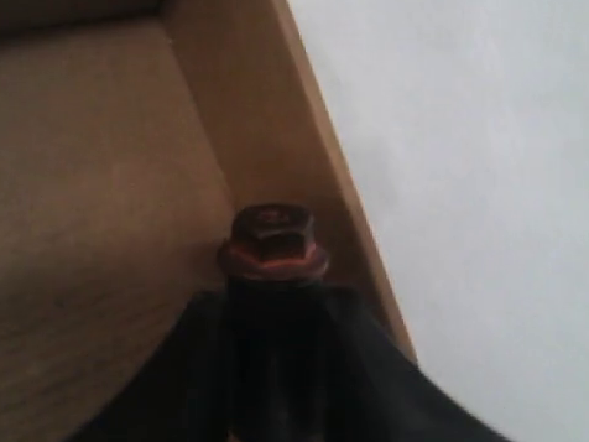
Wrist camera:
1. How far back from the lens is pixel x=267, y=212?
10.9 centimetres
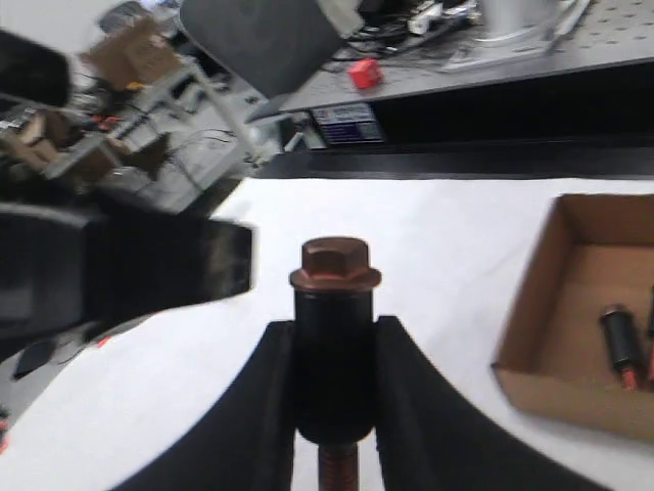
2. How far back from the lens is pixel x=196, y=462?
7.2 centimetres
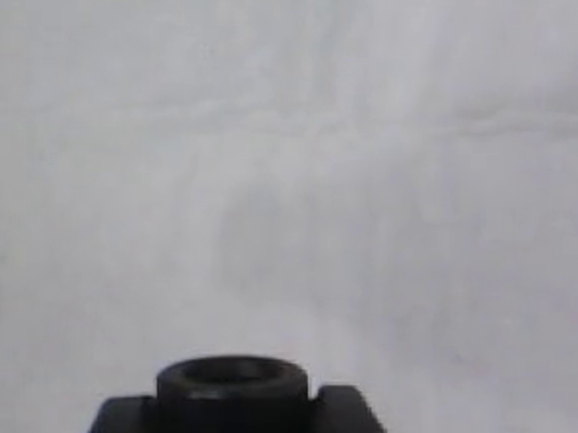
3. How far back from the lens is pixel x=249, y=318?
22.3 centimetres
